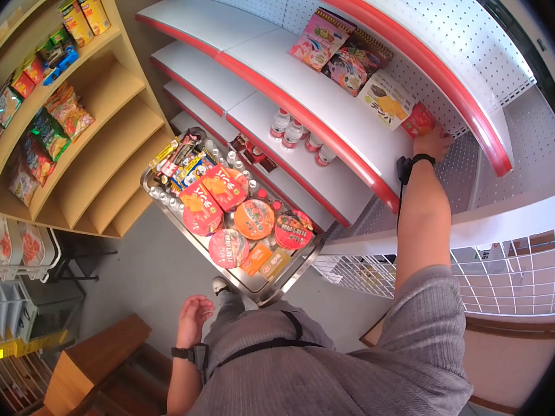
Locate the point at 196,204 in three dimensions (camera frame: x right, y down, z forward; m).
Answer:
(-0.265, -0.011, 0.662)

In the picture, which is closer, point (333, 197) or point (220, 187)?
point (220, 187)

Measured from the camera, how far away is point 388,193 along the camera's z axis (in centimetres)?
50.7

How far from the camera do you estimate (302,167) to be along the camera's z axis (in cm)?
82.4

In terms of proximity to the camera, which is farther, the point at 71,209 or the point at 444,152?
the point at 71,209

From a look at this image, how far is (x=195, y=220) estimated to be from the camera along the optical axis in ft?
2.18

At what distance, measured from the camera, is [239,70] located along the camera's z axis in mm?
514

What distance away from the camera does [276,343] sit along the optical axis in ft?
1.31

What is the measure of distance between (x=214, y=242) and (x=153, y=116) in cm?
75.7

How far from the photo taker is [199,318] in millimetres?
512

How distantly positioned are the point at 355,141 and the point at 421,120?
0.24 m

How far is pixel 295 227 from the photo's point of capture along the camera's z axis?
2.399 feet

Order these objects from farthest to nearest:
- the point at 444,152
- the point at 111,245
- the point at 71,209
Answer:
the point at 111,245
the point at 71,209
the point at 444,152

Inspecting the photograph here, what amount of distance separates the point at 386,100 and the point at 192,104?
1098 mm

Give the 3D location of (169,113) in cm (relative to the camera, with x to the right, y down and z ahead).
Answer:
(-85.9, -76.3, 143.7)

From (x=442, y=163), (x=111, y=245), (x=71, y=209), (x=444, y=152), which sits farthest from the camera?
(x=111, y=245)

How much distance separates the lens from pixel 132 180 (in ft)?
3.71

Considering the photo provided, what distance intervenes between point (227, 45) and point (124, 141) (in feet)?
2.33

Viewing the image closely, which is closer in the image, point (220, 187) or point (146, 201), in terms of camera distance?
point (220, 187)

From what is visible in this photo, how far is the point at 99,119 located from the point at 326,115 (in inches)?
34.06

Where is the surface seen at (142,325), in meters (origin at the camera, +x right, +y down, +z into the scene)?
(-0.995, 0.891, 1.181)

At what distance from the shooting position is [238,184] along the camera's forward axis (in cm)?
70.9

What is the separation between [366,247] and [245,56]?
2.418ft
